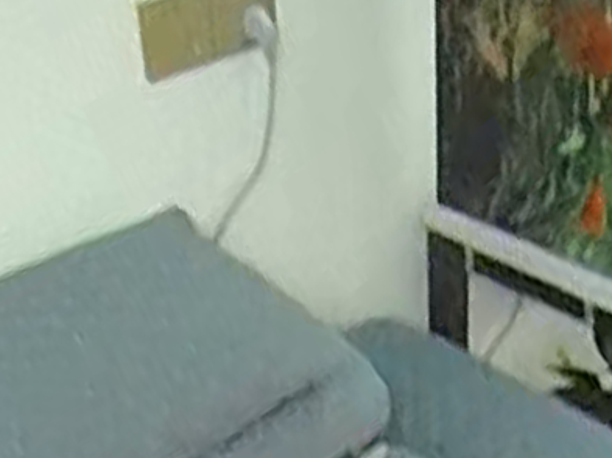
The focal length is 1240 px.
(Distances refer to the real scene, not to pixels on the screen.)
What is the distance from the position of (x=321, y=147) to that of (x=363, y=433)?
36.7cm

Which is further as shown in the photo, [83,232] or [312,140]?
[312,140]

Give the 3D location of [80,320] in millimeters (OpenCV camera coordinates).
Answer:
(-196, 79, 1107)

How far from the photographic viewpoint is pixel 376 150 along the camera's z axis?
4.867 ft

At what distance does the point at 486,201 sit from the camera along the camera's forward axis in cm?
153.2

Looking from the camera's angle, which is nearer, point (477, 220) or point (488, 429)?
point (488, 429)

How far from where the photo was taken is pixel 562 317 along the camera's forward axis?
1.715 metres

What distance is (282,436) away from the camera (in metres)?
1.150

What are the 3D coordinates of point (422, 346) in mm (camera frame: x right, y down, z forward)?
(142, 142, 1507)

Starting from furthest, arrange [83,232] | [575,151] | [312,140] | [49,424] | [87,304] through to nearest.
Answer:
[575,151] → [312,140] → [83,232] → [87,304] → [49,424]

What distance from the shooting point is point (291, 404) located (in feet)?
3.773

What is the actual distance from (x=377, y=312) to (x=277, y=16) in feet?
1.420

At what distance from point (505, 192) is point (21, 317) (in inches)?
26.33

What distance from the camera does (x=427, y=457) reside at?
49.69 inches

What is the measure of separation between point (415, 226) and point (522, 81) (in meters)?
0.225

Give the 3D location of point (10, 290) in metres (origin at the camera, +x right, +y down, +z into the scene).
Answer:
(-0.258, 0.053, 1.111)

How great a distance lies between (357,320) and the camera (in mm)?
1564

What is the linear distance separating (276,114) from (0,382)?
0.486 m

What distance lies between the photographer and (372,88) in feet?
4.769

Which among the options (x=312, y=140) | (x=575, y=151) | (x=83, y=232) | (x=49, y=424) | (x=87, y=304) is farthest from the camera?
(x=575, y=151)

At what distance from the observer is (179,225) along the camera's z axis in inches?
50.22

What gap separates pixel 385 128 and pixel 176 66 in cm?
30.9

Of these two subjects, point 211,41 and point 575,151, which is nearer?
point 211,41
